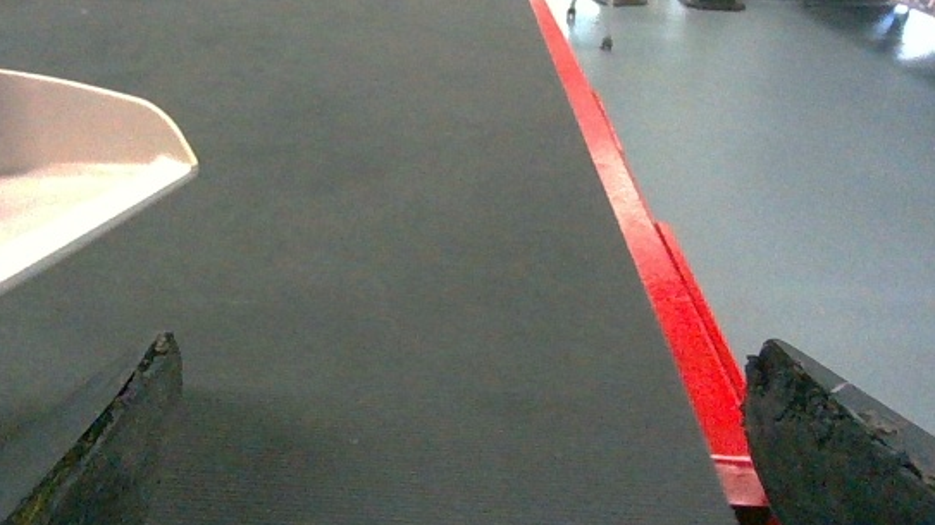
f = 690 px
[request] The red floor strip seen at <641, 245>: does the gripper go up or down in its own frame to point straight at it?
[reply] down
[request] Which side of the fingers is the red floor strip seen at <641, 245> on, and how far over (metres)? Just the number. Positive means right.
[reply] 0.169
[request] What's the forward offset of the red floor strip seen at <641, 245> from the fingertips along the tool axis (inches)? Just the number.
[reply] 14.1
